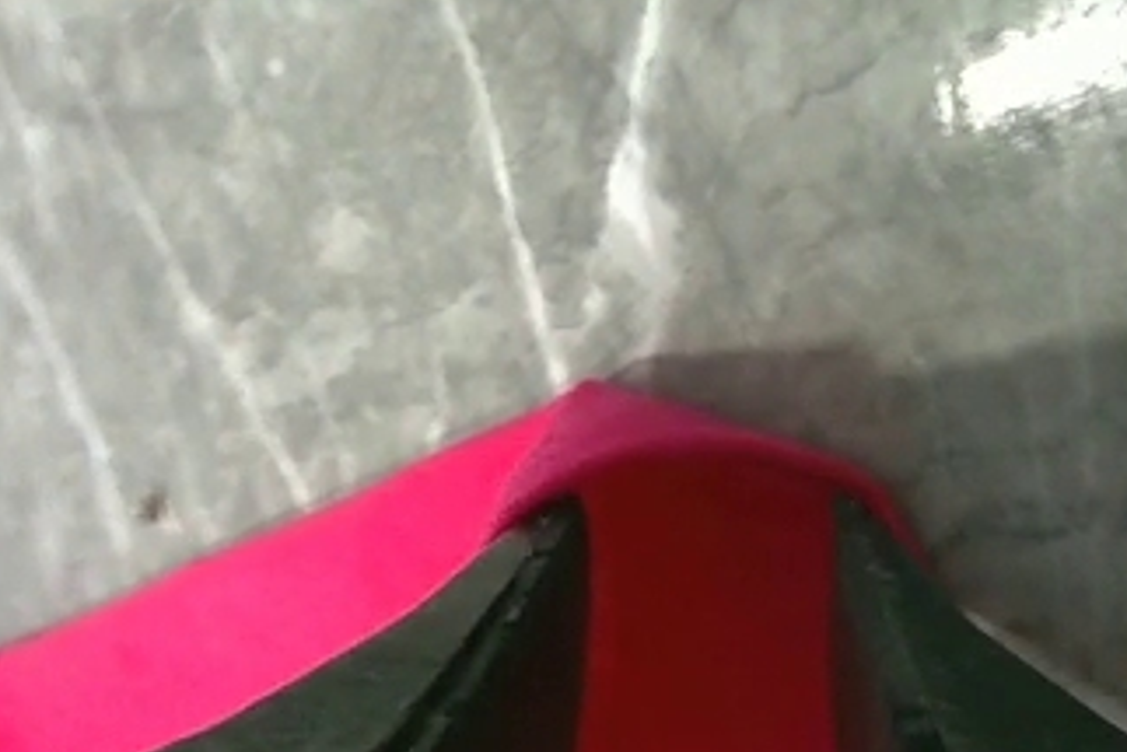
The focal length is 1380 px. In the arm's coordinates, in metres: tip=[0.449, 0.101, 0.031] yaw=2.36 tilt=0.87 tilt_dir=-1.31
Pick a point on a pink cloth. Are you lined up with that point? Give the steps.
Pink cloth: at (680, 739)
Spot straight below the gripper: (743, 515)
Error right in the image ~ -0.007 m
Error up in the image ~ -0.035 m
Image right, in the arm's axes = (cos(yaw), sin(yaw)) = (cos(2.36), sin(2.36)) = (-0.710, 0.704)
Image up, in the arm's axes = (-sin(yaw), cos(yaw)) = (-0.704, -0.710)
Move = error right * image right + error up * image up = -0.007 * (-0.710, 0.704) + (-0.035) * (-0.704, -0.710) = (0.030, 0.020) m
New position = tip + move = (0.449, 0.101) + (0.030, 0.020) = (0.479, 0.121) m
Length of the move = sqrt(0.030**2 + 0.020**2) = 0.036 m
Lined up (within 0.02 m)? 0.036 >= 0.02, so no
